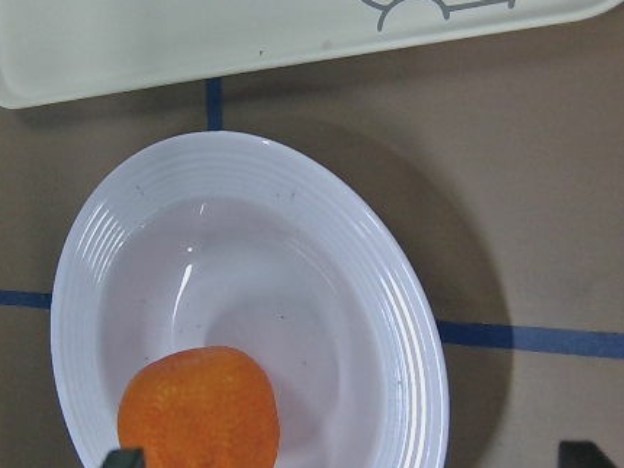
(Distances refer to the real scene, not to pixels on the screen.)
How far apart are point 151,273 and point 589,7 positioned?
0.235m

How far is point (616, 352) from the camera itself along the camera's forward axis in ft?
0.857

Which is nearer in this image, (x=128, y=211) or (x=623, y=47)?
(x=623, y=47)

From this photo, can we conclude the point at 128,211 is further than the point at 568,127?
Yes

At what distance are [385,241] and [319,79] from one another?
3.57 inches

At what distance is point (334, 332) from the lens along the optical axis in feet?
1.032

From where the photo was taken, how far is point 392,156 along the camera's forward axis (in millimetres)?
297

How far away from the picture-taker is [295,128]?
0.319 m

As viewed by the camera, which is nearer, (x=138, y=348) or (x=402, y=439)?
(x=402, y=439)

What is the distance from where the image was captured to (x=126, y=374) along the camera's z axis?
0.361 metres

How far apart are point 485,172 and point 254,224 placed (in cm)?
10.5

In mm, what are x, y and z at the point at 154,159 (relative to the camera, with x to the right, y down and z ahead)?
(-75, -35, 318)

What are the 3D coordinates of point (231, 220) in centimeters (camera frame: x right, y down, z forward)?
(-3.8, -0.7, 31.6)

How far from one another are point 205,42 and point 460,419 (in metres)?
0.215

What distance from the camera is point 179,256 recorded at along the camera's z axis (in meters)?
0.342

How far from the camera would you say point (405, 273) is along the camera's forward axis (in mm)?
262

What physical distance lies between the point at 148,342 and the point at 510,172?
0.676 ft

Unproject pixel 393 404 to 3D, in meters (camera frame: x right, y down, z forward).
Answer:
(0.034, 0.070, 0.279)

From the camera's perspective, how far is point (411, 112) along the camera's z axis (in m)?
0.290

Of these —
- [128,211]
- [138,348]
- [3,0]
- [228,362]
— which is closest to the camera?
[228,362]

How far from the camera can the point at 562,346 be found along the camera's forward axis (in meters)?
0.271

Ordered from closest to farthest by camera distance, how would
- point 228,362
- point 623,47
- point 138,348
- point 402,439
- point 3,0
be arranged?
point 623,47, point 402,439, point 228,362, point 138,348, point 3,0

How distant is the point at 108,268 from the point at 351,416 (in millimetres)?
145
